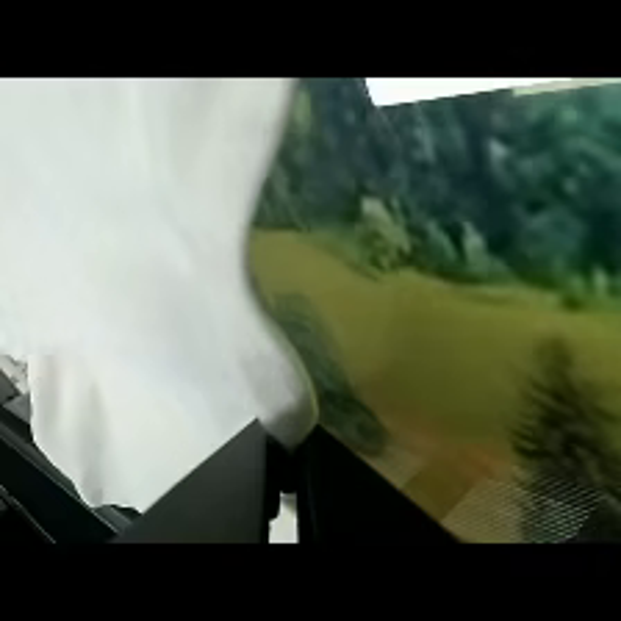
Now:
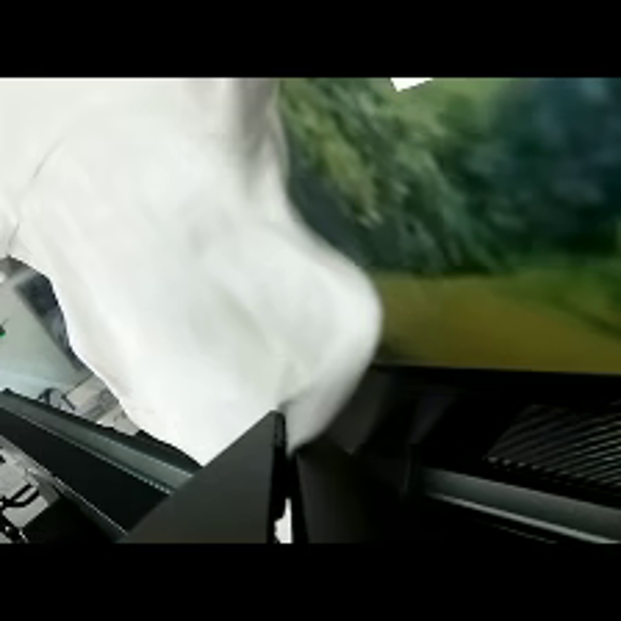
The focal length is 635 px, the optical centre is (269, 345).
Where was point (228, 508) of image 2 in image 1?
on the gripper
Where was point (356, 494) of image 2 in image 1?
on the gripper
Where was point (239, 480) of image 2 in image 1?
on the gripper
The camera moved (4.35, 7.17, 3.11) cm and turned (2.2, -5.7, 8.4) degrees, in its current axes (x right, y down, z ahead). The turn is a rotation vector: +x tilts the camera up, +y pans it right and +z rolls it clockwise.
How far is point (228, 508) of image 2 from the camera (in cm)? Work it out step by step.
Same point in image 1: it moves with the camera, so can't triangulate
Depth by eye ≈ 11.0 cm
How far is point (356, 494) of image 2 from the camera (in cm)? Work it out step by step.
Same point in image 1: it moves with the camera, so can't triangulate
Depth by eye ≈ 11.7 cm
